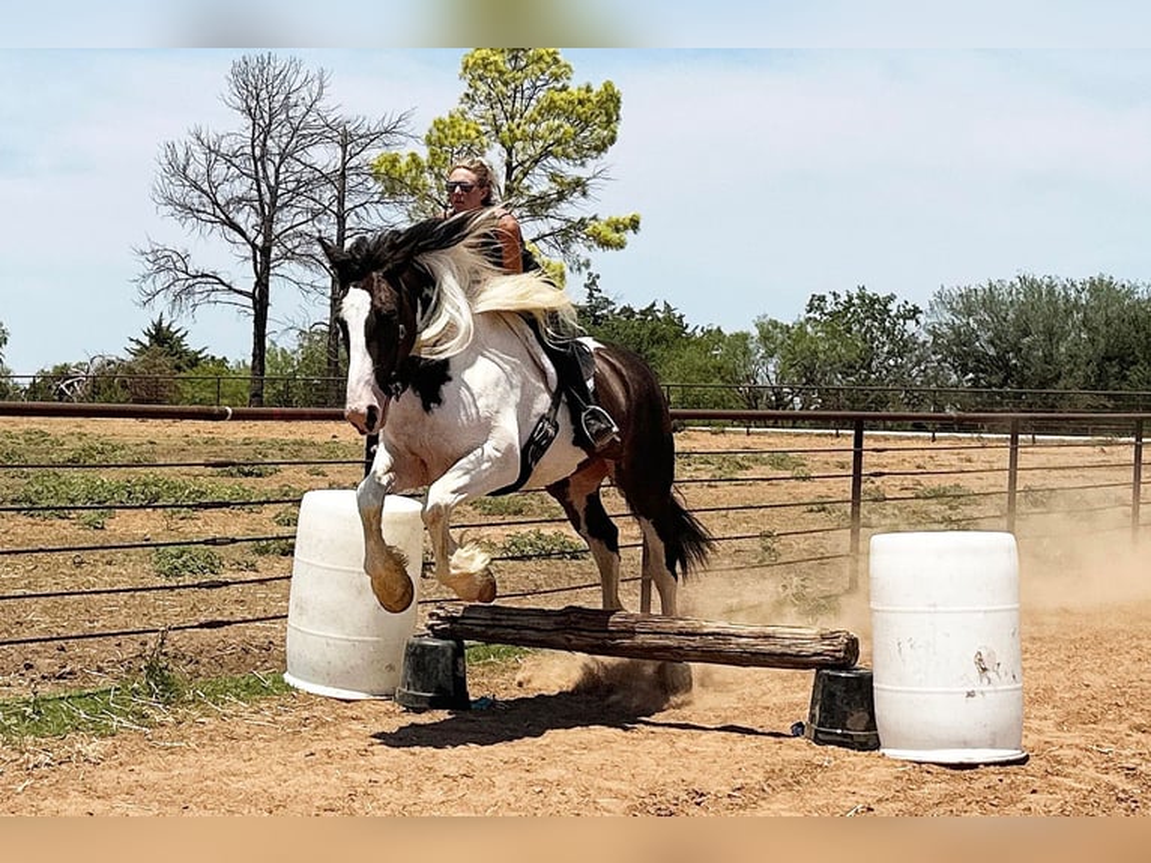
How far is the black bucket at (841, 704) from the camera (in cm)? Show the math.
Edge pixels: (857, 667), (857, 750)
Actual size ≈ 31.2 cm
Size in the image = 750 - 667 = 83 px
Focal length ≈ 1300 px
Depth = focal length * actual size / size in the image = 1300 * 31.2 / 83 = 488.7 cm
